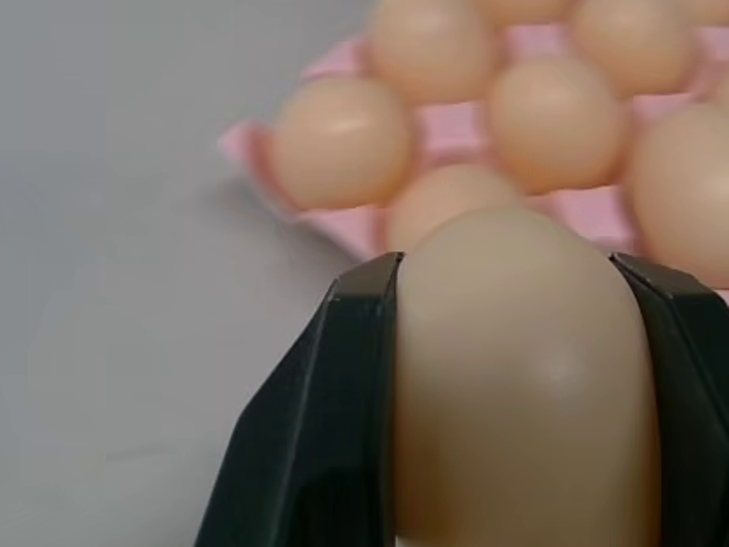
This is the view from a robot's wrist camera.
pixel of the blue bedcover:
blue bedcover not found
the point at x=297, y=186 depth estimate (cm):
16.9
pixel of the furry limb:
no furry limb in view
